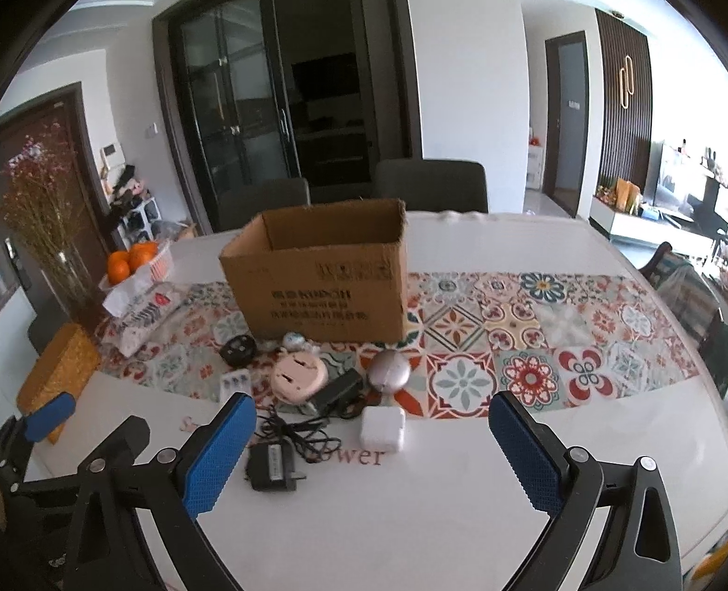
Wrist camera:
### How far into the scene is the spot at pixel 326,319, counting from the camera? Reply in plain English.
The distance between the lens and the spot at pixel 326,319 is 14.3 inches.

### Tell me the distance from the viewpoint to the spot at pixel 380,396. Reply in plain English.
The spot at pixel 380,396 has a depth from the camera of 12.7 inches.

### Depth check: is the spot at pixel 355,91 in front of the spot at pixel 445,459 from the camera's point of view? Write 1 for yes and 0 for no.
0

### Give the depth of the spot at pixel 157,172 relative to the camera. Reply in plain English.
The z-distance from the camera to the spot at pixel 157,172 is 60.0 inches.

